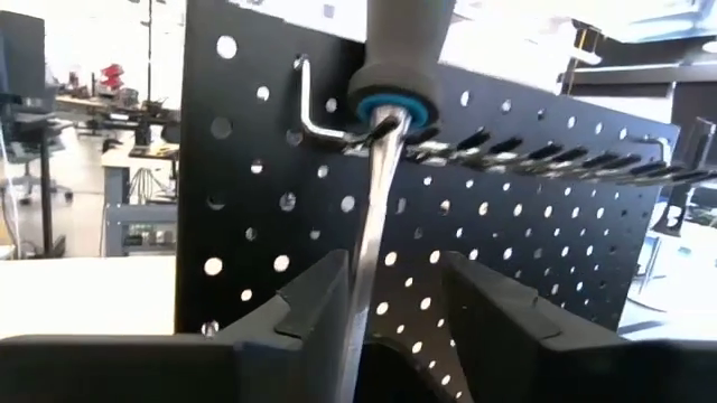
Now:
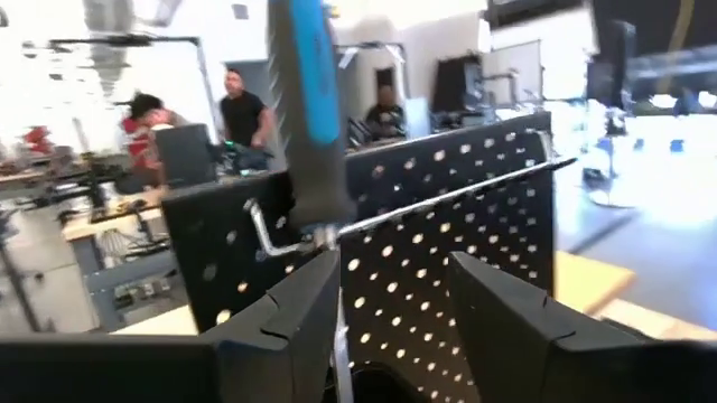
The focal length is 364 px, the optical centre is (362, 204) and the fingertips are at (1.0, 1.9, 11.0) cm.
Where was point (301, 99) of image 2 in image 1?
out of view
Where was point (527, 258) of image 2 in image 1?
[593, 292]
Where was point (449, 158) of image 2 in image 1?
[551, 125]
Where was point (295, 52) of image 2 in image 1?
out of view
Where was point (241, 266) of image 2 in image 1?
[264, 140]
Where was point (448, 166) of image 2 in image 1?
[547, 134]
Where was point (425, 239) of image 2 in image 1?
[489, 213]
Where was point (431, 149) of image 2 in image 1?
[535, 103]
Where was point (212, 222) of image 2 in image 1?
[246, 56]
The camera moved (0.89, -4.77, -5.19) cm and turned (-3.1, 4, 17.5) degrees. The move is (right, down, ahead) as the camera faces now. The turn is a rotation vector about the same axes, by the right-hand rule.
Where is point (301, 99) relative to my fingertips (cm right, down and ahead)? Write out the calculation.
In image 1: out of view, so can't triangulate
Depth by eye ~ 17.2 cm
Right of the camera = (x - centre x) * depth / focal length = (301 - 362) * 17.2 / 364 = -2.9 cm
Down from the camera = (y - centre y) * depth / focal length = (99 - 204) * 17.2 / 364 = -5.0 cm
From the fingertips = (right, down, depth) - fingertips = (-2.9, -5.0, 17.2) - (1.0, 1.9, 11.0) = (-3.9, -6.9, 6.2) cm
Would closing now pinch that exact spot? no
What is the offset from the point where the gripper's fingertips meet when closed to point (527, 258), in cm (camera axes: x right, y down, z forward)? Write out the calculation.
In image 1: (593, 292)
Lens distortion: small
Without the rotation = (593, 292) rotated by (3.1, -4, -17.5) degrees = (570, 203)
Parallax in y = 203 - 258 = -55 px
Pixels from centre = 203 - 204 = -1 px
Depth = (focal length * move down - pixels from centre * move ahead) / parallax = (364 * (-4.77) - (-1) * (-5.19)) / (-55) = (-1736.28 - 5.19) / (-55) = -1741.47 / (-55) = 31.7 cm
Right of the camera = (x - centre x) * depth / focal length = (527 - 362) * 31.7 / 364 = 14.4 cm
Down from the camera = (y - centre y) * depth / focal length = (258 - 204) * 31.7 / 364 = 4.7 cm
From the fingertips = (right, down, depth) - fingertips = (14.4, 4.7, 31.7) - (1.0, 1.9, 11.0) = (13.4, 2.8, 20.7) cm
Would closing now pinch that exact spot? no
